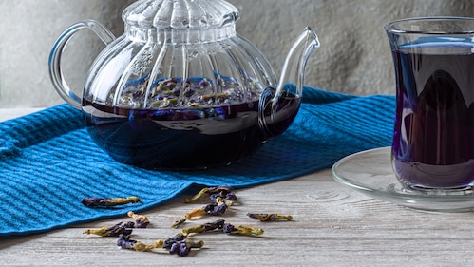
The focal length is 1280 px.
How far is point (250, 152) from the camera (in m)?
0.897
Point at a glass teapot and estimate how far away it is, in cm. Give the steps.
Pixel: (182, 82)
Edges: (51, 76), (300, 87)
Size in pixels = sqrt((300 - 51)^2 + (87 - 76)^2) = 249 px
True size: about 17.2 cm
Depth = focal length * true size / size in pixels = 1280 * 17.2 / 249 = 88.4 cm
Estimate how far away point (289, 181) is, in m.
0.856
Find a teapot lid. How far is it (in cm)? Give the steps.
Pixel: (181, 10)
Edges: (124, 9), (238, 13)
Size in pixels = sqrt((238 - 124)^2 + (13 - 9)^2) = 114 px
True size: about 7.9 cm
Depth = focal length * true size / size in pixels = 1280 * 7.9 / 114 = 88.7 cm
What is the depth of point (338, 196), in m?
0.821
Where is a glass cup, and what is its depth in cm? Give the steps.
Pixel: (449, 103)
Edges: (445, 17), (455, 190)
Size in pixels = sqrt((455 - 445)^2 + (190 - 17)^2) = 173 px
True size: about 10.7 cm
Depth = focal length * true size / size in pixels = 1280 * 10.7 / 173 = 79.2 cm
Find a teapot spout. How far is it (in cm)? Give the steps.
Pixel: (287, 88)
Edges: (264, 141), (311, 28)
Size in pixels = sqrt((311 - 264)^2 + (141 - 28)^2) = 122 px
True size: about 8.5 cm
Depth = focal length * true size / size in pixels = 1280 * 8.5 / 122 = 89.2 cm
